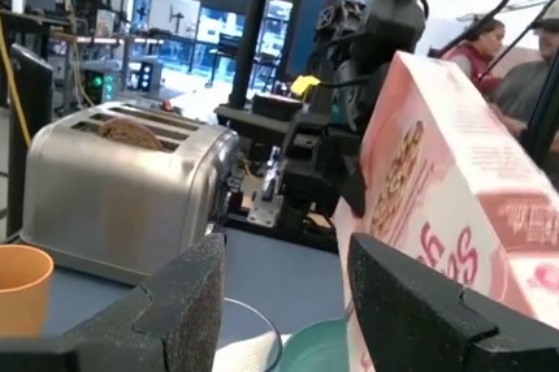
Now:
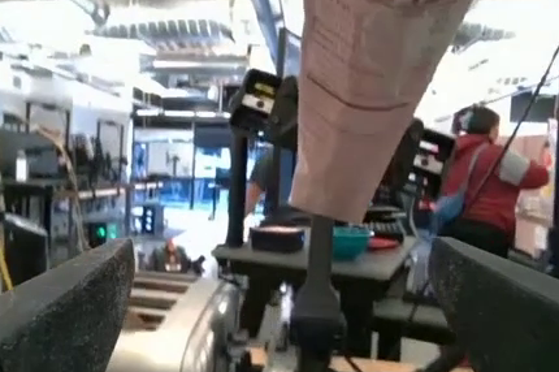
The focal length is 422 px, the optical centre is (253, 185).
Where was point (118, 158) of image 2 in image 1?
[119, 5]
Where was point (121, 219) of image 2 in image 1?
[118, 71]
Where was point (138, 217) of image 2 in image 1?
[135, 73]
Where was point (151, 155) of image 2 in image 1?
[154, 8]
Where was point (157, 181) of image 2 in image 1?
[158, 37]
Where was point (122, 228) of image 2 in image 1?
[118, 81]
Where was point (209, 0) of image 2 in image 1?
out of view
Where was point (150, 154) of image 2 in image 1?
[152, 6]
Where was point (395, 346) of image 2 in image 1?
hidden
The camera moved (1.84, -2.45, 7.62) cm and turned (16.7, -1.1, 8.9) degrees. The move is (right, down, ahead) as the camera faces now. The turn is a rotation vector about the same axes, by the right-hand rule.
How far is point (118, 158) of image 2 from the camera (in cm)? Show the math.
Match in image 1: (119, 5)
Lens distortion: small
Without the rotation = (119, 5) rotated by (-16.7, 1.1, -8.9) degrees = (122, 158)
Disparity in x = 122 - 118 = 4 px, too small to triangulate
Depth by eye ≈ 510.1 cm
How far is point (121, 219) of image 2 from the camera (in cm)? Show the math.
Match in image 1: (118, 71)
Lens distortion: small
Without the rotation = (118, 71) rotated by (-16.7, 1.1, -8.9) degrees = (124, 217)
Disparity in x = 124 - 121 = 3 px, too small to triangulate
Depth by eye ≈ 495.9 cm
